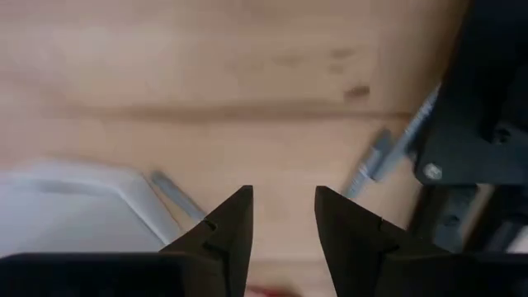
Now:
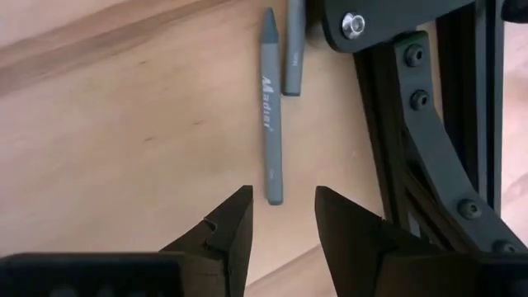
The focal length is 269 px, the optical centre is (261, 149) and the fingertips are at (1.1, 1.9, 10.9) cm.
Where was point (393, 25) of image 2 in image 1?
[459, 179]
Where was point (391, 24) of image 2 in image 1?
[458, 178]
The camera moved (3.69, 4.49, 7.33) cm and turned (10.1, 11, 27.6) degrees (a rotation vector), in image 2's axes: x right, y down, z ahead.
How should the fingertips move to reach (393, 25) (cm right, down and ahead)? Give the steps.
In image 1: (459, 179)
Lens distortion: small
With the camera's turn undone = (459, 179) rotated by (-10.1, -11, -27.6) degrees = (394, 145)
Disparity in y = 145 - 25 = 120 px
Pixels from centre = 145 - 149 = -4 px
Depth = (focal length * move down - pixels from centre * move ahead) / disparity = (269 * 4.49 - (-4) * 7.33) / 120 = (1207.81 - (-29.32)) / 120 = 1237.13 / 120 = 10.3 cm
Right of the camera ≈ 5.2 cm
Down from the camera ≈ -4.8 cm
From the fingertips = (right, down, depth) - fingertips = (5.2, -4.8, 10.3) - (1.1, 1.9, 10.9) = (4.1, -6.7, -0.6) cm
Would the fingertips close on that exact spot? no
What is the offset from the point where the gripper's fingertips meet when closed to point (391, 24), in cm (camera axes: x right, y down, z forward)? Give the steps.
In image 1: (458, 178)
Lens distortion: small
With the camera's turn undone = (458, 178) rotated by (-10.1, -11, -27.6) degrees = (392, 145)
Disparity in y = 145 - 24 = 121 px
Pixels from centre = 145 - 149 = -4 px
Depth = (focal length * move down - pixels from centre * move ahead) / disparity = (269 * 4.49 - (-4) * 7.33) / 121 = (1207.81 - (-29.32)) / 121 = 1237.13 / 121 = 10.2 cm
Right of the camera = (x - centre x) * depth / focal length = (391 - 261) * 10.2 / 269 = 4.9 cm
Down from the camera = (y - centre y) * depth / focal length = (24 - 149) * 10.2 / 269 = -4.7 cm
From the fingertips = (right, down, depth) - fingertips = (4.9, -4.7, 10.2) - (1.1, 1.9, 10.9) = (3.8, -6.6, -0.7) cm
Would the fingertips close on that exact spot? no
